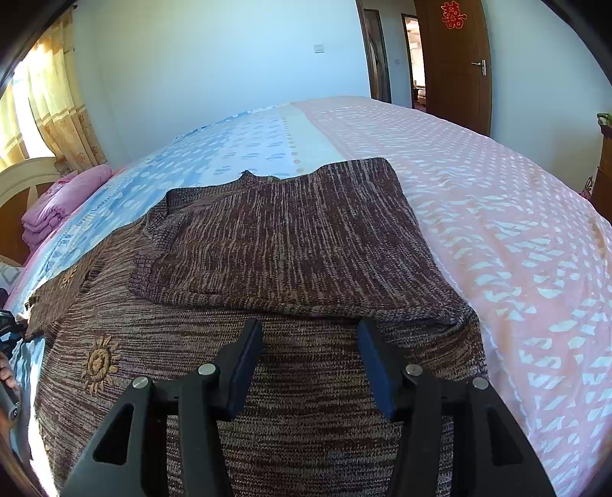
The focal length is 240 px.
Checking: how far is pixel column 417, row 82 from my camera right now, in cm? 289.7
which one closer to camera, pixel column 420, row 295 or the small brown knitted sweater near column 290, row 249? pixel column 420, row 295
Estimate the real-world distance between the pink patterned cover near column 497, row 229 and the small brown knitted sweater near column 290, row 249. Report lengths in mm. 170
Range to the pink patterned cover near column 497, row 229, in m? 0.146
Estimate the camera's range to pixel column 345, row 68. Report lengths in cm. 155.2
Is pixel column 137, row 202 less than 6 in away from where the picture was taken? No.
